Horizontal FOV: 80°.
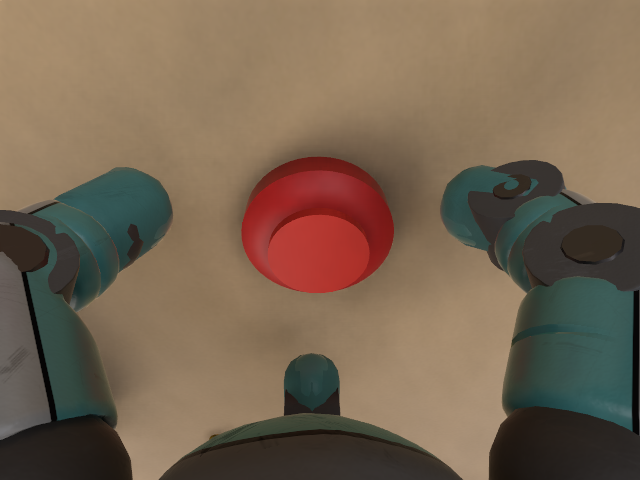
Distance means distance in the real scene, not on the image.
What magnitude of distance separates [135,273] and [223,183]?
0.059 meters

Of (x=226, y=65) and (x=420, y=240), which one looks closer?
(x=226, y=65)

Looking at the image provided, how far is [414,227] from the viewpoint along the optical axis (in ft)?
0.478

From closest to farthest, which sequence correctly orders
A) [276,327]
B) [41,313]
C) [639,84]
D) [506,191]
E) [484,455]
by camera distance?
[41,313], [506,191], [639,84], [276,327], [484,455]

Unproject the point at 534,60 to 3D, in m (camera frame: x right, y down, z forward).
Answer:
(0.062, -0.052, 0.110)

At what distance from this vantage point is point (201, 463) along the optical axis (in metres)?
0.031

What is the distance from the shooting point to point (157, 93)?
4.46 inches

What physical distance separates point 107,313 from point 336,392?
10.7 cm

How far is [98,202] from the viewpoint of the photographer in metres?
0.085

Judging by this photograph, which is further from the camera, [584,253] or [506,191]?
[506,191]

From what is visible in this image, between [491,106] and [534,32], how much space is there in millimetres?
21

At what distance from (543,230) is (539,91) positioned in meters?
0.062

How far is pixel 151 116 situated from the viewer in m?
0.117

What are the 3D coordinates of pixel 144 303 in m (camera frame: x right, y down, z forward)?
(-0.077, 0.028, 0.167)

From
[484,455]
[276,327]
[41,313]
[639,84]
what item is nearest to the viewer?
[41,313]

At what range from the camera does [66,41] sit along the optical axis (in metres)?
0.104

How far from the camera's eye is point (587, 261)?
0.220 ft

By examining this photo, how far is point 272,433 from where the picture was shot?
33 mm

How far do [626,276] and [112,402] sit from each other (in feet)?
0.285

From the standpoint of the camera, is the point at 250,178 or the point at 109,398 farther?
the point at 250,178

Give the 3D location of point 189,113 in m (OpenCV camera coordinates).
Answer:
(-0.040, -0.039, 0.117)

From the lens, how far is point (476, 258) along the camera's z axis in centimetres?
15.6

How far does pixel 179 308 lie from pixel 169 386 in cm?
6.4
